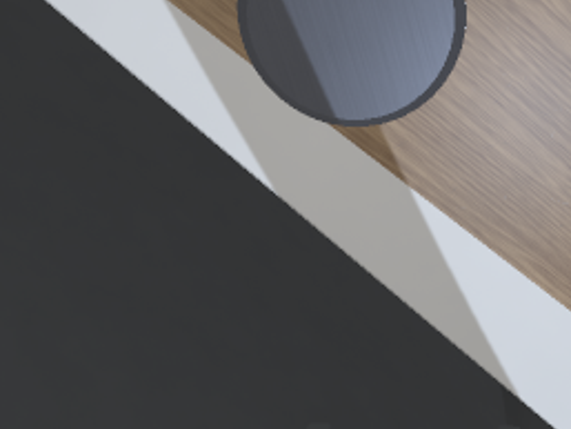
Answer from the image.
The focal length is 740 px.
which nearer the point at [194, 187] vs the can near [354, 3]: can near [354, 3]
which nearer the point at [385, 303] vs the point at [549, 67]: point at [549, 67]
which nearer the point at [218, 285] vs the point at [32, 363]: point at [32, 363]
